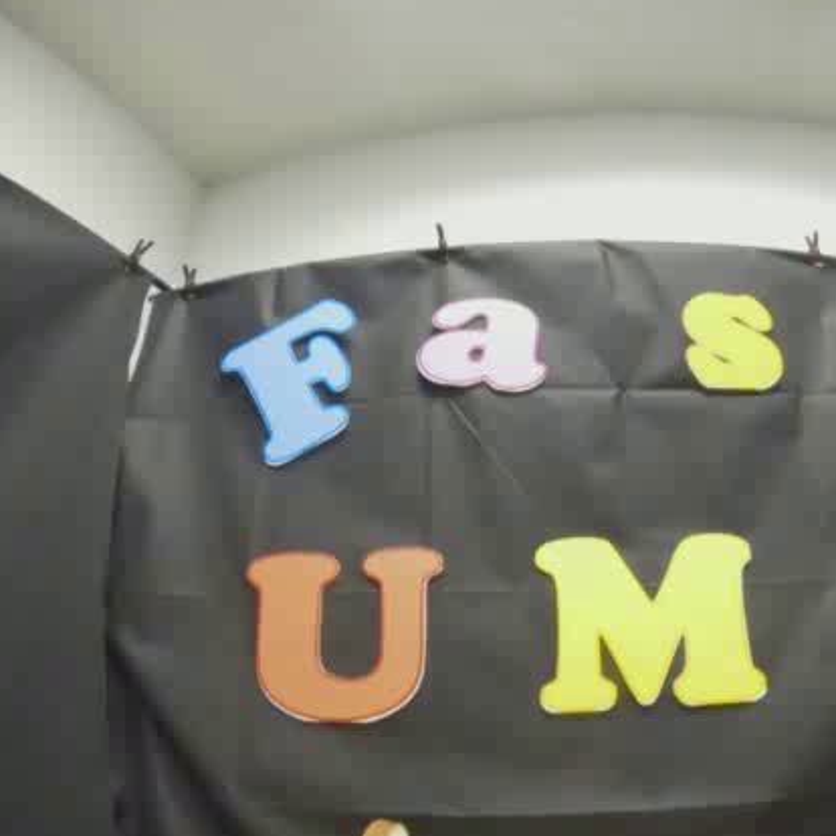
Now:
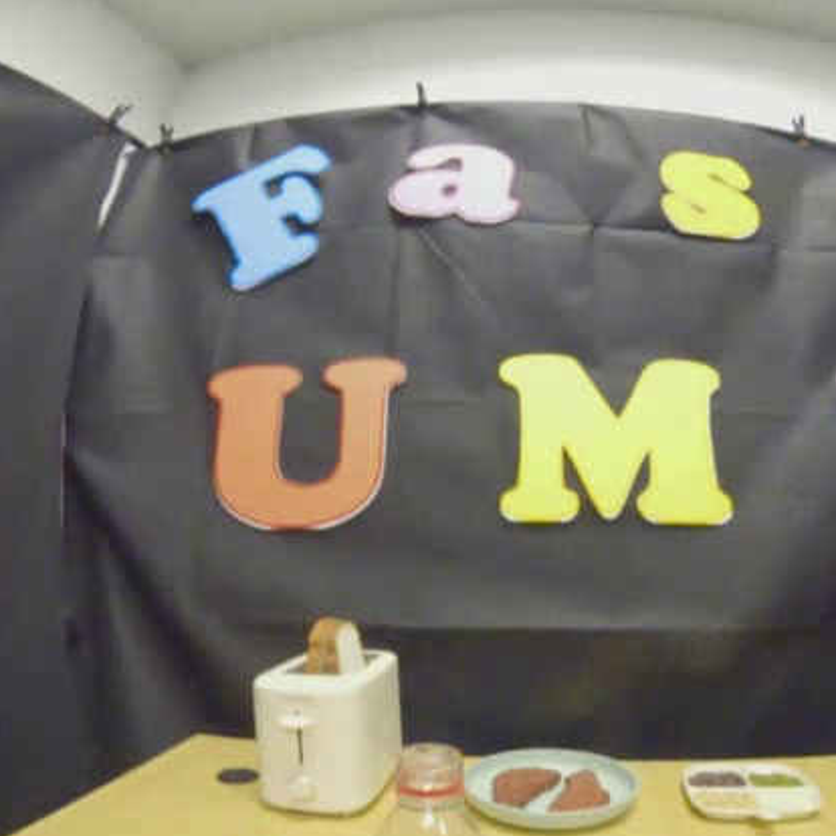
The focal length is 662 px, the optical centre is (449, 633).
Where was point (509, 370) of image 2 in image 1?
[544, 556]
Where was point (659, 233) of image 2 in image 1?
[685, 391]
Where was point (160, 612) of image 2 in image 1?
[207, 793]
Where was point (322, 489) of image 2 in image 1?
[365, 684]
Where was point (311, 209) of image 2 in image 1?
[340, 375]
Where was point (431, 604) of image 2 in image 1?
[475, 795]
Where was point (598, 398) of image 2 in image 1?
[633, 582]
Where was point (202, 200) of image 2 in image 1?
[230, 359]
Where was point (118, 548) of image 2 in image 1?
[163, 728]
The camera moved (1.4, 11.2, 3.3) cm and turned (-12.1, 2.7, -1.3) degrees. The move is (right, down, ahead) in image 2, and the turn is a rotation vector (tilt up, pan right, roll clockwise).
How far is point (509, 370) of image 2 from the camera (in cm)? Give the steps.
Same point in image 1: (544, 556)
Lens distortion: too large to triangulate
Depth by eye ≈ 94.6 cm
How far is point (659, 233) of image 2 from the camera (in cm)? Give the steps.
Same point in image 1: (685, 391)
Lens distortion: too large to triangulate
Depth by eye ≈ 92.4 cm
